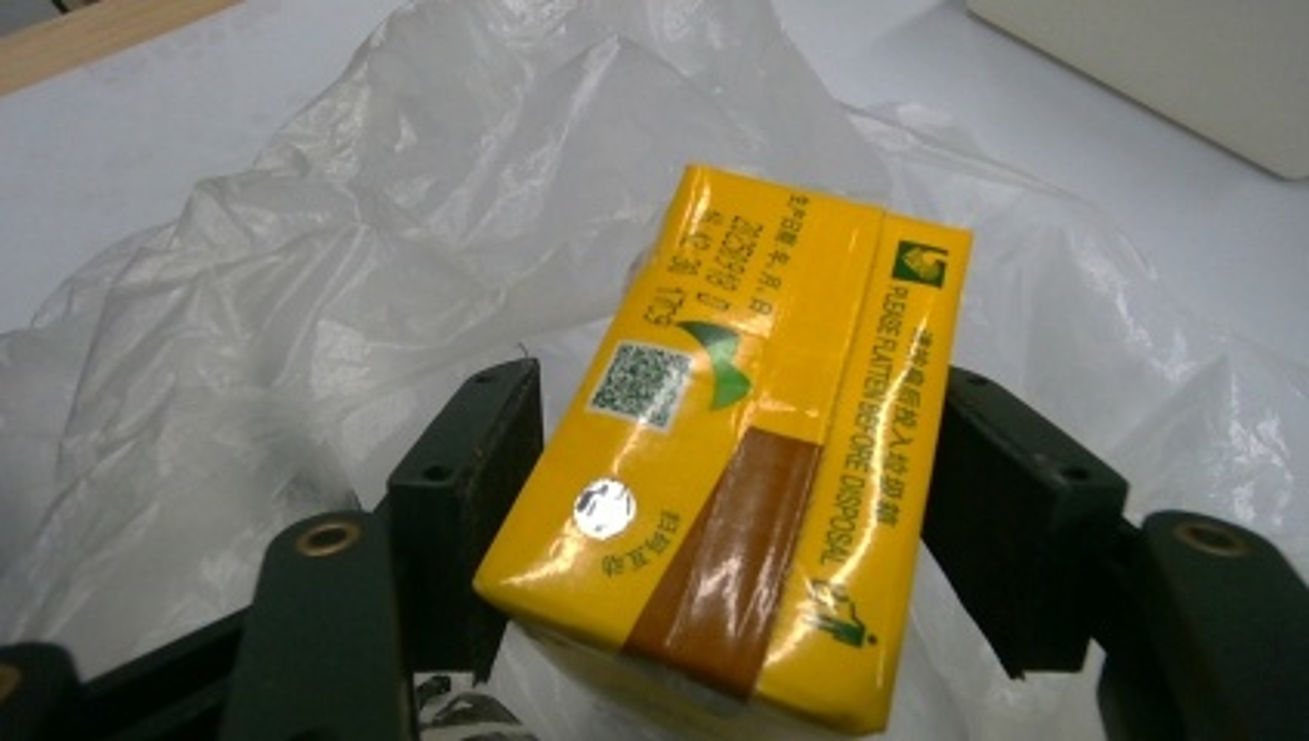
**In this image, is the yellow carton narrower than 6cm?**
Yes

**how far away is the yellow carton from the camera in this shot
Measure in centimeters.**
5.9cm

